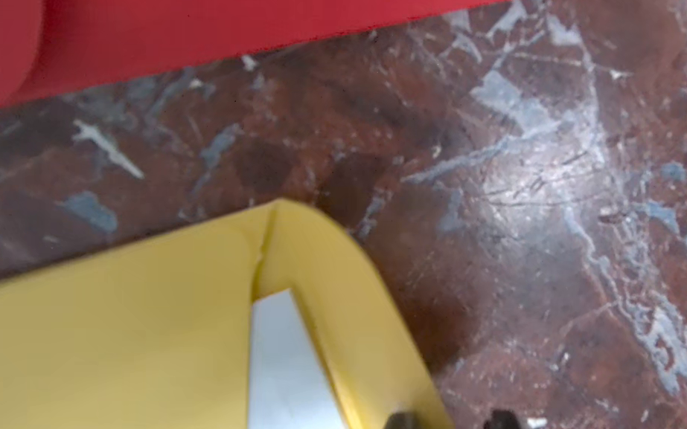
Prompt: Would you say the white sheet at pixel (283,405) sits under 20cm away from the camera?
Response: yes

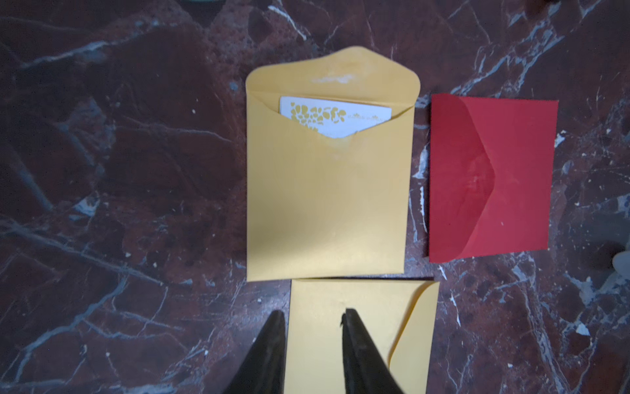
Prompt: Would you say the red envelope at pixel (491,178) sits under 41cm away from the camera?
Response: yes

